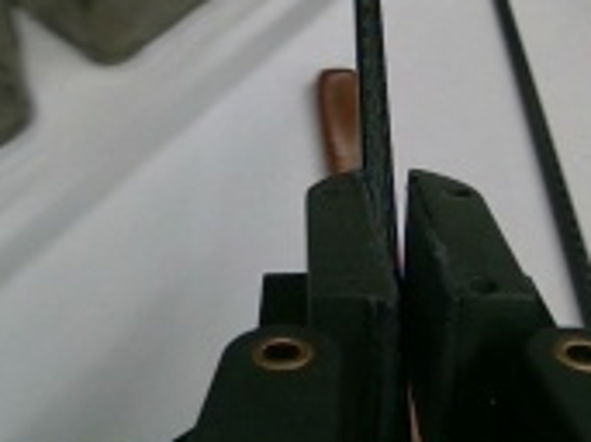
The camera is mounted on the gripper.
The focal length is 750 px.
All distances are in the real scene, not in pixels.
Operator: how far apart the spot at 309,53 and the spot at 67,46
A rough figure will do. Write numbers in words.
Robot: seventy-six millimetres
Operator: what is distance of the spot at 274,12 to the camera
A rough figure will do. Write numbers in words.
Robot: two hundred fifty-one millimetres
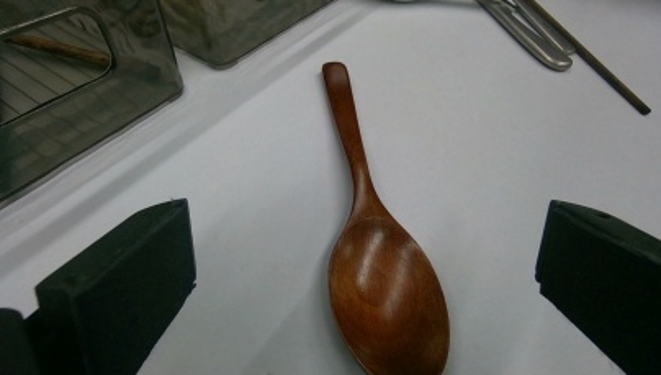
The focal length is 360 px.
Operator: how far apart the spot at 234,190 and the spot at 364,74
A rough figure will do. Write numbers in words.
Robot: one hundred seventeen millimetres
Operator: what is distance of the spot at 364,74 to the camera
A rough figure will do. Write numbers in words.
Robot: two hundred twenty-nine millimetres
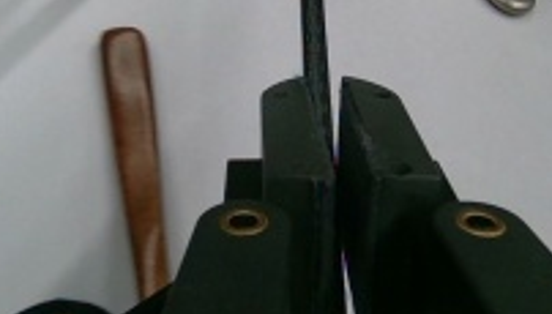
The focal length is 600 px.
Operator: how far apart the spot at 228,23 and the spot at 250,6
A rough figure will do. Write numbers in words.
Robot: twelve millimetres
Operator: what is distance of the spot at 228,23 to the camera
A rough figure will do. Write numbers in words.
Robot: two hundred eighteen millimetres
